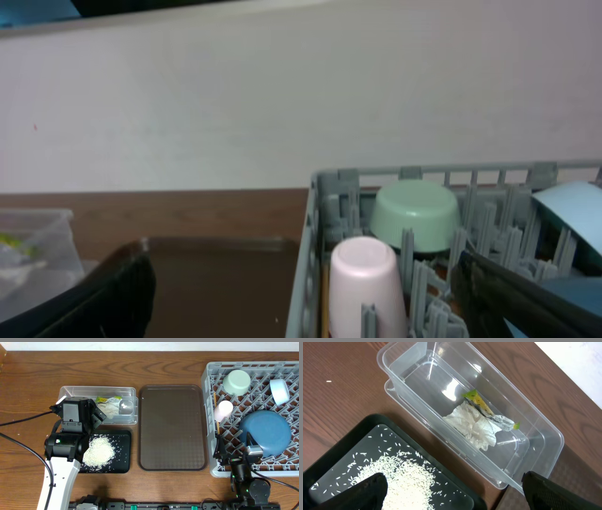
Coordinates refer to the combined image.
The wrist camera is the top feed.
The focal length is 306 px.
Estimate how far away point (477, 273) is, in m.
0.084
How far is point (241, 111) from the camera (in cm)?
62.2
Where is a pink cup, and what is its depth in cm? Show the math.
Pixel: (362, 281)
Edge pixels: (328, 287), (401, 287)
Size in the image = 401 − 328 = 73 px
Actual size ≈ 6.3 cm
Depth = focal length × actual size / size in the image = 306 × 6.3 / 73 = 26.4 cm
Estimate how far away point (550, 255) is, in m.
0.371
